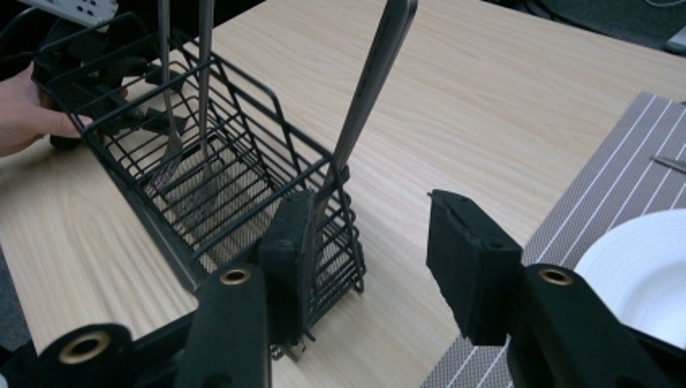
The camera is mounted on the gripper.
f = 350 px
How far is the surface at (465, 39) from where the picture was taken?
0.421 metres.
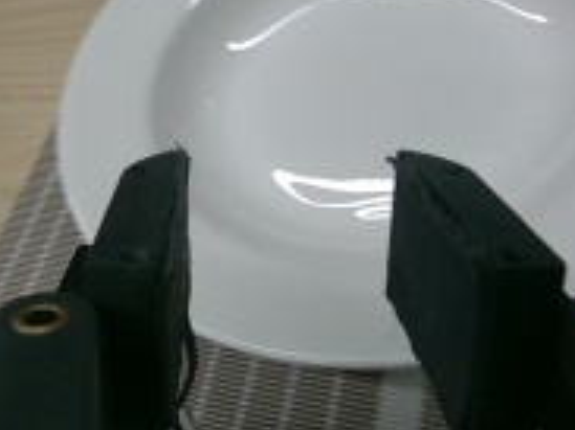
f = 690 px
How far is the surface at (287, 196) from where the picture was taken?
0.227 metres.
